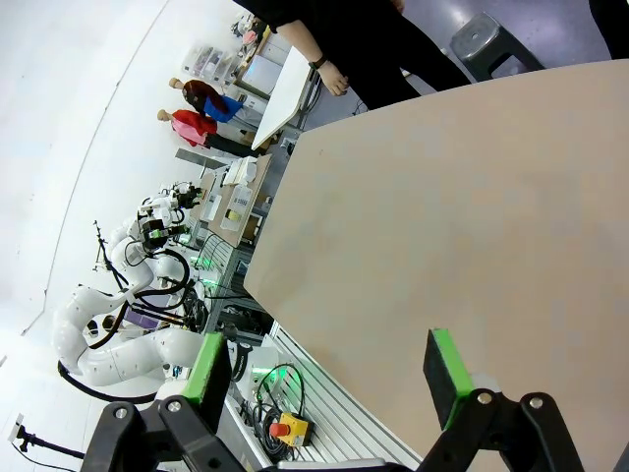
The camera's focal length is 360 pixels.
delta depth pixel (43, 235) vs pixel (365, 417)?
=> 2.98 m
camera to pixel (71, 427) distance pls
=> 2.58 m
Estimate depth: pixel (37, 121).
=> 3.41 m
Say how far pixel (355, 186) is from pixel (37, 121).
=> 4.74 m
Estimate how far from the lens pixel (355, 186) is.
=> 0.81 m
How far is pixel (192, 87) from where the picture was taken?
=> 4.24 m
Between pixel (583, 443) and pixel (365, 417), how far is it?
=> 0.52 m
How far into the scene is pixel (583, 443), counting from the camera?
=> 0.25 m
